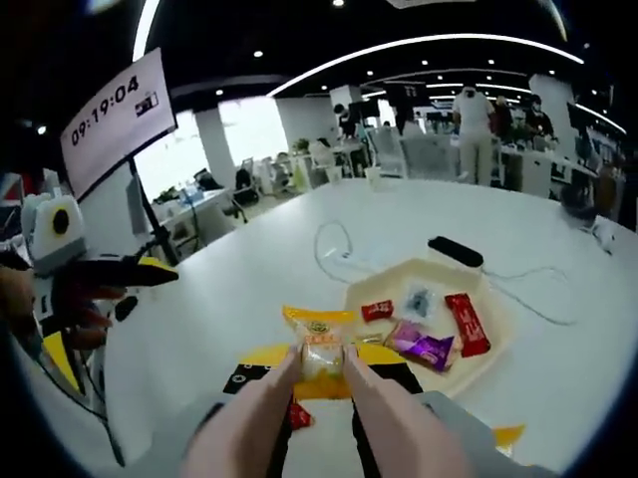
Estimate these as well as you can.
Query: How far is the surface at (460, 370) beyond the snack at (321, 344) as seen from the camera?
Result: 4.6 cm
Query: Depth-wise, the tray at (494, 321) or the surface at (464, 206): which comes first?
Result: the tray at (494, 321)
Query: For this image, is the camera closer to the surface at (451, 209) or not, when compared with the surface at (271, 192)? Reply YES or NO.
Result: YES
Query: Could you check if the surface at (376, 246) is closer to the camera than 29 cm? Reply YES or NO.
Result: NO
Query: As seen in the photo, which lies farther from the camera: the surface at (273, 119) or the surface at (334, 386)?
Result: the surface at (273, 119)
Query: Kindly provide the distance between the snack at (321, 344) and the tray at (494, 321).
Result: 22.2 cm
